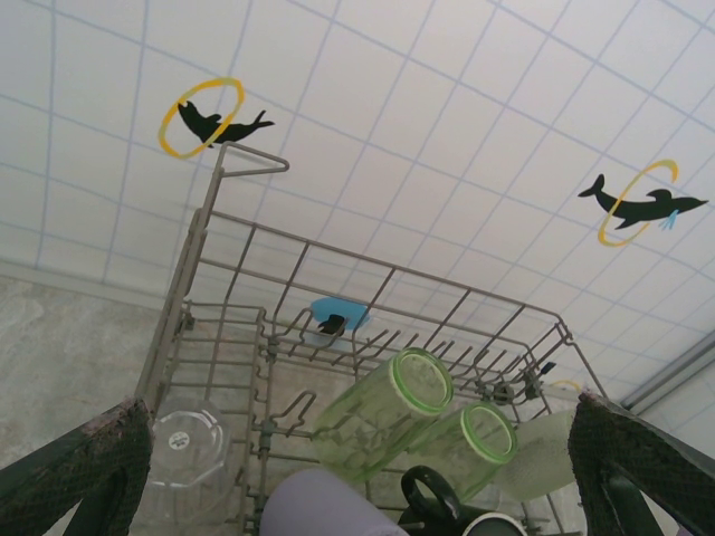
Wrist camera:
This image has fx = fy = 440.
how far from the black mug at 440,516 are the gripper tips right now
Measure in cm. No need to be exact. 32
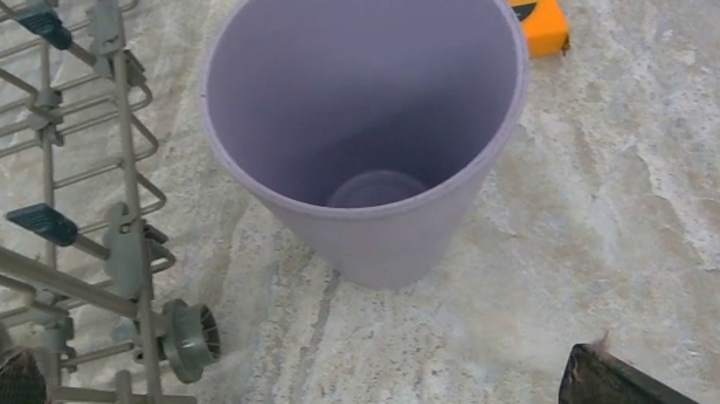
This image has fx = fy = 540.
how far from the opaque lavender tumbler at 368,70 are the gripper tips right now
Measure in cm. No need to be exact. 13
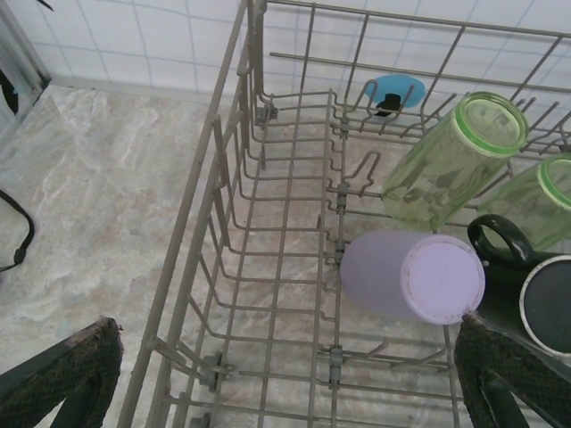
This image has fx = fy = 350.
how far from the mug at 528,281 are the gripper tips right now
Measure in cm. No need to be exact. 26
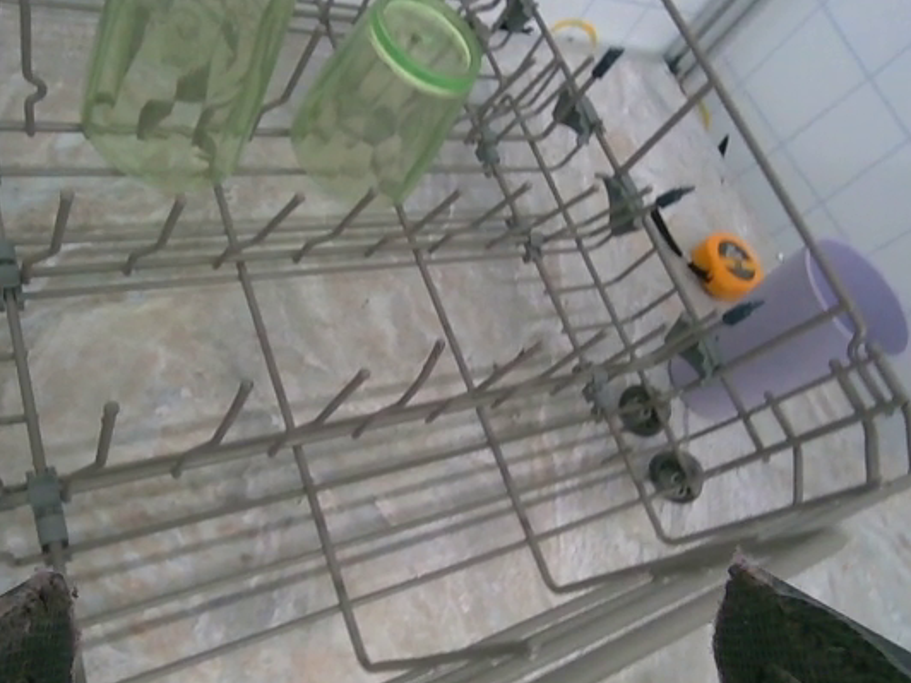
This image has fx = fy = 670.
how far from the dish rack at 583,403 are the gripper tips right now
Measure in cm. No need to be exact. 38
